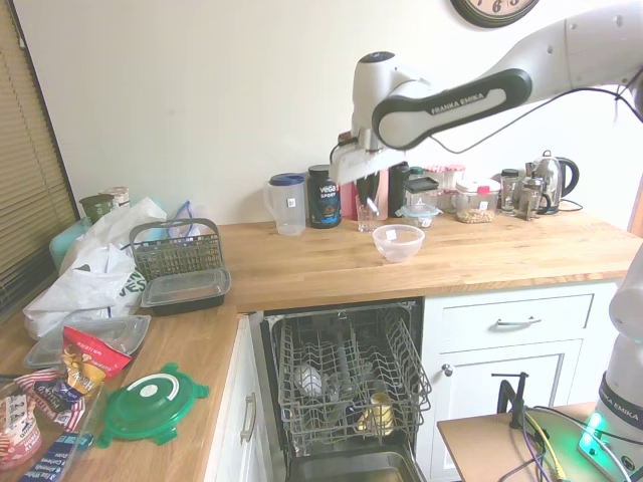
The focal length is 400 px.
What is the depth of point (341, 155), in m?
0.857
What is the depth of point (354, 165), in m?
0.887
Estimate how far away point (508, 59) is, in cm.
61.8
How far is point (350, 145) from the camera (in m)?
0.866
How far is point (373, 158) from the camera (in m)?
0.906
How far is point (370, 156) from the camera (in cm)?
90.0
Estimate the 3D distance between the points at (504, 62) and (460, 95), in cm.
7.8
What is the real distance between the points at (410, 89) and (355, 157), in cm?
19.2
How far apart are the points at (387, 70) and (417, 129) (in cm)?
14.7
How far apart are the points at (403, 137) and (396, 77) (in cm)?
13.8
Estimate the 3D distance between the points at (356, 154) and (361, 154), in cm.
1.5
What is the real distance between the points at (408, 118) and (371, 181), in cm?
28.1
